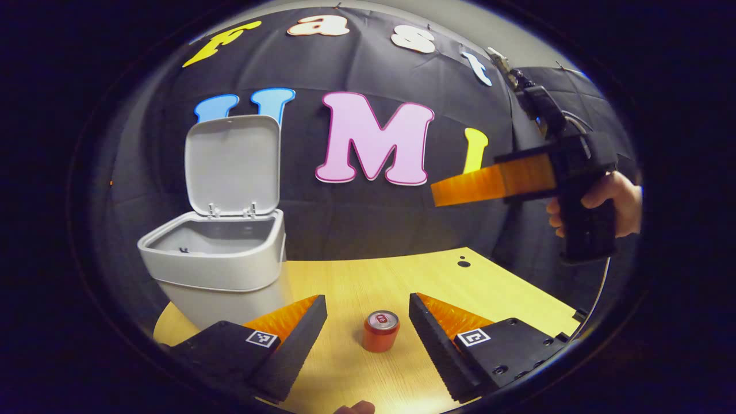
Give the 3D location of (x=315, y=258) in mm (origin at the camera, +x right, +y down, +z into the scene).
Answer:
(-190, 199, 635)

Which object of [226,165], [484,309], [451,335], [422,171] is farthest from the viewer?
[422,171]

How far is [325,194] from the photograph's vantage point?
0.545 m

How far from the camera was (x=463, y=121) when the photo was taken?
0.545m

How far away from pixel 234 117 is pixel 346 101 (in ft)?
1.082

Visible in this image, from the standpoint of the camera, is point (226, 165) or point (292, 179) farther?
point (292, 179)

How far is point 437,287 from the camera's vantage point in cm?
51.6

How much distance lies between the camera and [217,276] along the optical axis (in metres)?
0.151

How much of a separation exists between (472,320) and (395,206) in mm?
551

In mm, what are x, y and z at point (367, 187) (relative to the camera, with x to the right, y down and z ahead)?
(-1, -82, 566)

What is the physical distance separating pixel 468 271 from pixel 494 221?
38.3cm

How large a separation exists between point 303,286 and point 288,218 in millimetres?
245

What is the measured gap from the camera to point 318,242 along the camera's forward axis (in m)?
0.610

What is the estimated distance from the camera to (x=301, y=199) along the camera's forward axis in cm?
52.9

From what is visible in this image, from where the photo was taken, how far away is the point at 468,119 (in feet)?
1.795

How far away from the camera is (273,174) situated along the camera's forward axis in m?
0.292

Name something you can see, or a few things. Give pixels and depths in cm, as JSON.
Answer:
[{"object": "grey plastic desktop garbage bin", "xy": [221, 270], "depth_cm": 15.2}, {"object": "pale wooden desktop", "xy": [397, 276], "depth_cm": 58.6}, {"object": "short red aluminium pop can", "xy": [380, 331], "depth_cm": 22.8}]

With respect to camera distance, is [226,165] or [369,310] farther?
[369,310]
